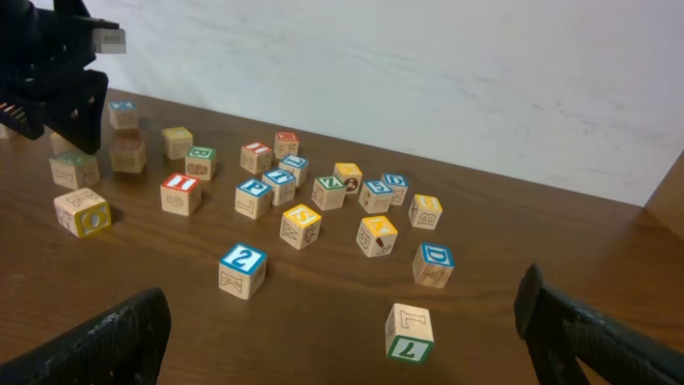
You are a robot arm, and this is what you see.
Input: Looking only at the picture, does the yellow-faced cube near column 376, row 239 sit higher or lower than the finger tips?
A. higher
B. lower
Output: A.
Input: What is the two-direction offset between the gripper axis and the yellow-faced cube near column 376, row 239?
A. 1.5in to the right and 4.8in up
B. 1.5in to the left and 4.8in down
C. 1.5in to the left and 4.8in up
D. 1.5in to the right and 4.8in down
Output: D.
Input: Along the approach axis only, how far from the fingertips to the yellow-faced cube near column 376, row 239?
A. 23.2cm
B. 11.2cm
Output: A.
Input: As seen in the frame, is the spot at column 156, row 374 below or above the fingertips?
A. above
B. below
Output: B.
